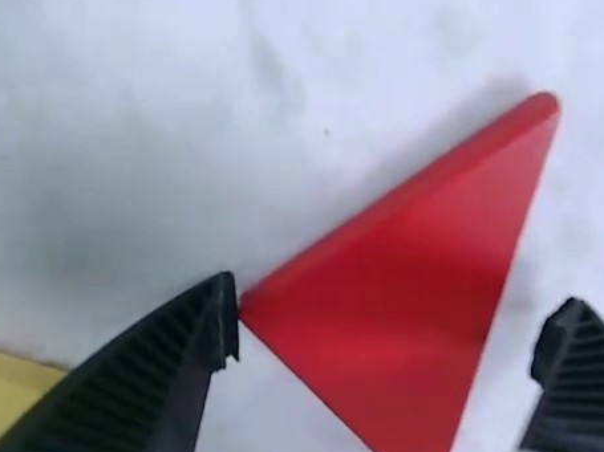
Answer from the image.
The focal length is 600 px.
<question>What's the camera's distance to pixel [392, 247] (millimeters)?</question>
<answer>112 millimeters.</answer>
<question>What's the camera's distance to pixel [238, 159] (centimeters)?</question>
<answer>11.1 centimeters.</answer>
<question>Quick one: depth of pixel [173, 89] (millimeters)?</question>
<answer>105 millimeters.</answer>
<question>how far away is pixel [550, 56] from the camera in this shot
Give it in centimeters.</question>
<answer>10.2 centimeters.</answer>
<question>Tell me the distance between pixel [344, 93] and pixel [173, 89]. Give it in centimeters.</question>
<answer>3.0 centimeters.</answer>
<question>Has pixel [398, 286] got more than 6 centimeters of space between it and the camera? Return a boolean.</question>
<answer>True</answer>
